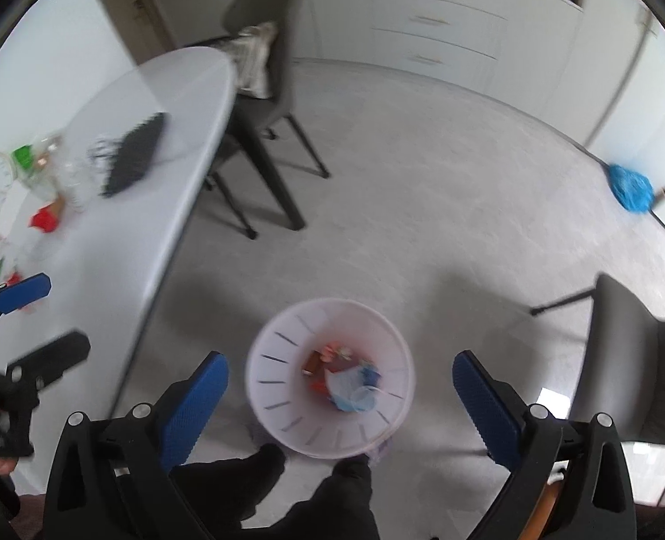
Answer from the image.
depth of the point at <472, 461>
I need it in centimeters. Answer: 68.5 centimeters
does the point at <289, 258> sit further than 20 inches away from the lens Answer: yes
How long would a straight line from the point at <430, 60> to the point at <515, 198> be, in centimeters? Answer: 101.4 centimeters
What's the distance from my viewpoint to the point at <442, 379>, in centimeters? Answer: 81.0 centimeters
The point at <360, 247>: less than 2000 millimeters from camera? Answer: yes
